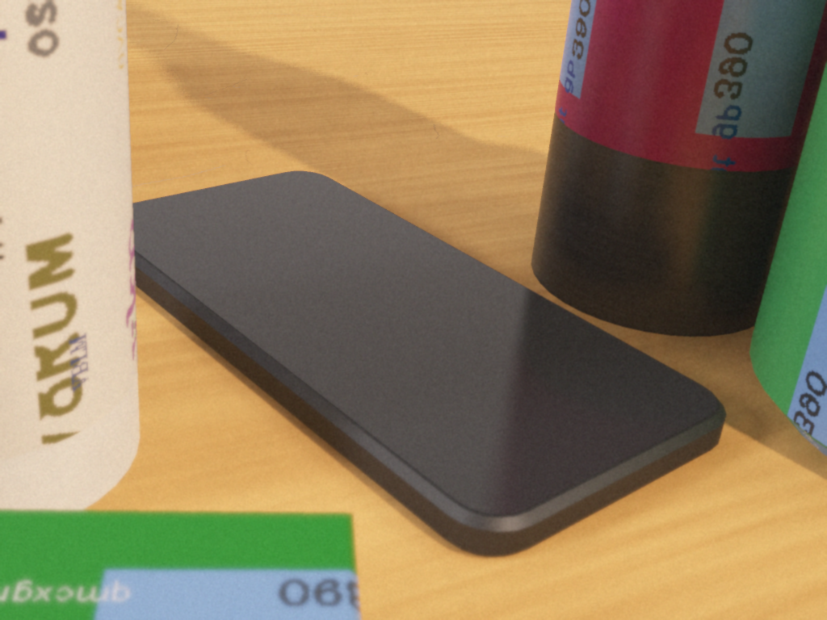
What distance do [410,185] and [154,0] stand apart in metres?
0.23

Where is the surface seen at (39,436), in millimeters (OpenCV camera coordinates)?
(-56, 19, 163)

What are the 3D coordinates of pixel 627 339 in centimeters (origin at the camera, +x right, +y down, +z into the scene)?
(4.8, 0.7, 24.3)

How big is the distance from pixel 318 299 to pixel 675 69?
0.285 feet

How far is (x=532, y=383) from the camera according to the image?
207 millimetres

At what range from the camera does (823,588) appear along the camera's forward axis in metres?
0.17

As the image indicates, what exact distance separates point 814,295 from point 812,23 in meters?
0.06

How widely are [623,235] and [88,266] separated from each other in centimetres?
12.4

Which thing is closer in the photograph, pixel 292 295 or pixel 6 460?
pixel 6 460

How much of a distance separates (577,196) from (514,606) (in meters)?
0.11

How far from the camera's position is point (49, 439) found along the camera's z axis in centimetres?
16.4

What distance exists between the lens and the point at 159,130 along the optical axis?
1.097ft

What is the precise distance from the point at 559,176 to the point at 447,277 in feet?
0.12

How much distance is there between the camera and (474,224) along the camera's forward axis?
29.2 centimetres

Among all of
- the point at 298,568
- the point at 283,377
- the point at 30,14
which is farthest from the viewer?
the point at 283,377

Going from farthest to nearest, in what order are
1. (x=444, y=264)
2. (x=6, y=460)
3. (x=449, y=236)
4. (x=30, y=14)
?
1. (x=449, y=236)
2. (x=444, y=264)
3. (x=6, y=460)
4. (x=30, y=14)

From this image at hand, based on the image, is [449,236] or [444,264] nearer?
[444,264]

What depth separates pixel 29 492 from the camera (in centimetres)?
16.6

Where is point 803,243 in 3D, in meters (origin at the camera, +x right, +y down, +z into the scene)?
(0.073, -0.012, 0.203)

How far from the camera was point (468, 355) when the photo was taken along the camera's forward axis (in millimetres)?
214

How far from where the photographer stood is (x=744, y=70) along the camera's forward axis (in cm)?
21.8

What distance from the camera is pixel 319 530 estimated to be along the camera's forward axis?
0.369 feet
